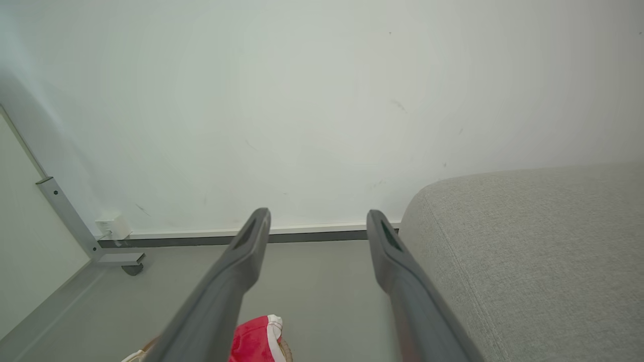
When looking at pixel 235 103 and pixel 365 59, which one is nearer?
pixel 365 59

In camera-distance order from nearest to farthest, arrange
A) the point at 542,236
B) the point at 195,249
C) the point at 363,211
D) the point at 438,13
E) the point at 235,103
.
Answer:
the point at 542,236, the point at 438,13, the point at 235,103, the point at 363,211, the point at 195,249

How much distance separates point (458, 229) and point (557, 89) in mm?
526

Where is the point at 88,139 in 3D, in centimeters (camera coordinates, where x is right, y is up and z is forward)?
(-75.3, 19.5, 76.0)

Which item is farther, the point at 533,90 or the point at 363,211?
the point at 363,211

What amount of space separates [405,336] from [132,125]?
92.1cm

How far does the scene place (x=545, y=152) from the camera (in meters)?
0.633

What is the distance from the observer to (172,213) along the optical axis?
0.881 metres

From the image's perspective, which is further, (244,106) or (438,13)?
(244,106)

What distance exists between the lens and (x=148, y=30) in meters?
0.588

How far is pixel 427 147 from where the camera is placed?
66.3 cm

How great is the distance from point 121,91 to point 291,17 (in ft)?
1.717

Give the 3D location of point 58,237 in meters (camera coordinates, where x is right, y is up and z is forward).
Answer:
(-0.806, -0.117, 0.709)

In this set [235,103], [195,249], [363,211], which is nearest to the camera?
[235,103]

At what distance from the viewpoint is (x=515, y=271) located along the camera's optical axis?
255mm

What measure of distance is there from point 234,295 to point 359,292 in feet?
2.119

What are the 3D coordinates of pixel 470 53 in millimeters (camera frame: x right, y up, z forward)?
(337, 332, 541)

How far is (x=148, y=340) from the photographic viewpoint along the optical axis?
60.2 cm

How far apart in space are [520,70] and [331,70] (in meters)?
0.438

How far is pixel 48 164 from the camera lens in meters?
0.828

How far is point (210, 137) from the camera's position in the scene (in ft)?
2.351

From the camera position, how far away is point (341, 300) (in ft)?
2.138

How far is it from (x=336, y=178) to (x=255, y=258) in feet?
2.177
